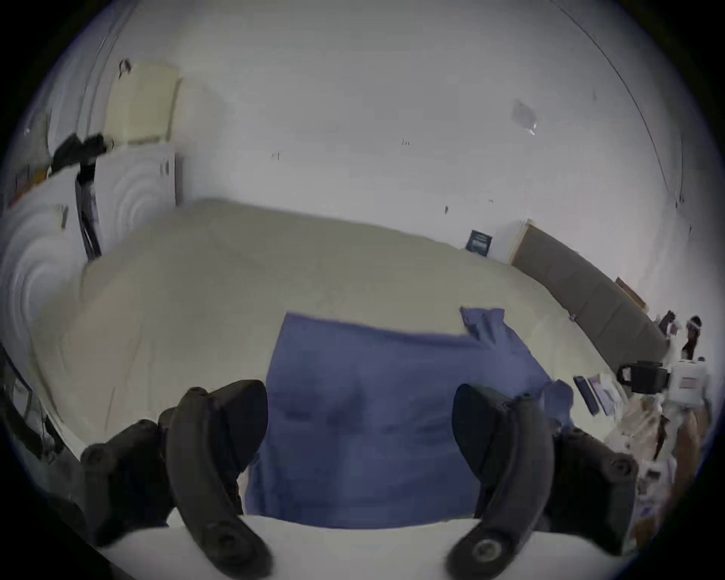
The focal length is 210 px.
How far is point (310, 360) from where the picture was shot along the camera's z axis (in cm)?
33.2

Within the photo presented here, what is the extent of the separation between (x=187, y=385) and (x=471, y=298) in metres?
0.754

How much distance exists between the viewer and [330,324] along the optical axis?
1.337ft

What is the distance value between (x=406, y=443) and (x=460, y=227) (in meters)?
1.228

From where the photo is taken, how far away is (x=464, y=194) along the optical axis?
3.489ft

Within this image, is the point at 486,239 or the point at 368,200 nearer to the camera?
the point at 368,200

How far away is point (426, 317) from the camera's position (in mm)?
505

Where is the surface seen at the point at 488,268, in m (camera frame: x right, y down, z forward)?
(0.646, -0.117, 0.981)

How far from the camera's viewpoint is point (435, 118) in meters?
0.821

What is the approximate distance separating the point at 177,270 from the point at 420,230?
3.766 feet

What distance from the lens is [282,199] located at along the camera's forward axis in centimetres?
103.5

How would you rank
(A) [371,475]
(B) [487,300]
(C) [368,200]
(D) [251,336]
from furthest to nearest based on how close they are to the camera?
1. (C) [368,200]
2. (B) [487,300]
3. (D) [251,336]
4. (A) [371,475]

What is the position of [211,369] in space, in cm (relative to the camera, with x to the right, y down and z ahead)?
(-23.3, 12.2, 26.3)

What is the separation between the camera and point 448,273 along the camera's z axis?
0.780 metres

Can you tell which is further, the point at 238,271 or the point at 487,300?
the point at 487,300

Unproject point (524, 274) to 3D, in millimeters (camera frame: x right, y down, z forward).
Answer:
(968, -97, 1050)

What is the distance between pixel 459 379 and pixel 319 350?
0.264 metres

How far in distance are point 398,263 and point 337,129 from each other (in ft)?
2.455

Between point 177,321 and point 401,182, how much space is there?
1.104 meters

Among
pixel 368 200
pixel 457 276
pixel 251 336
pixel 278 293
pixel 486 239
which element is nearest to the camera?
pixel 251 336

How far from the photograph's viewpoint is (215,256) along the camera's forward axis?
49.7 cm

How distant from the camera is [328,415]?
0.855 ft

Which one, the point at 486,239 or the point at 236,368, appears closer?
the point at 236,368
